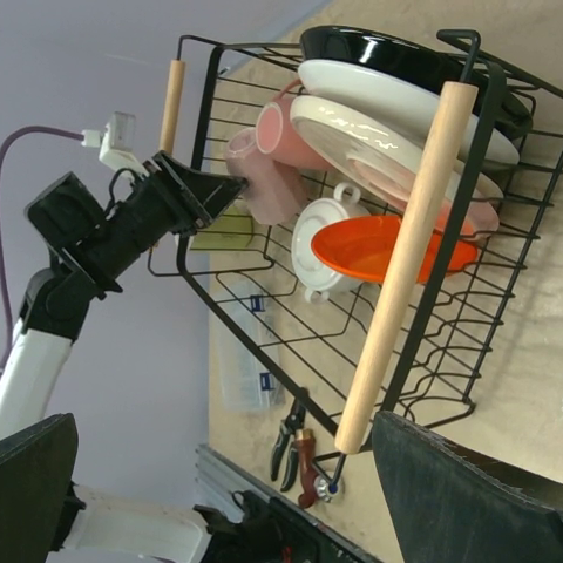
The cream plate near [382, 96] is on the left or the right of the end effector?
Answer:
From what I can see, right.
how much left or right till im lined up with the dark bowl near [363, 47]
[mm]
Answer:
100 millimeters right.
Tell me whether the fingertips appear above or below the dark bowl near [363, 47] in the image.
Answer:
In the image, the fingertips are below the dark bowl near [363, 47].
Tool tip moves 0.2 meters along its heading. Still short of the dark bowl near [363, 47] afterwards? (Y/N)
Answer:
Y.
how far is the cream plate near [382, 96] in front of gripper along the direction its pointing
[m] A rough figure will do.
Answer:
Approximately 0.27 meters.
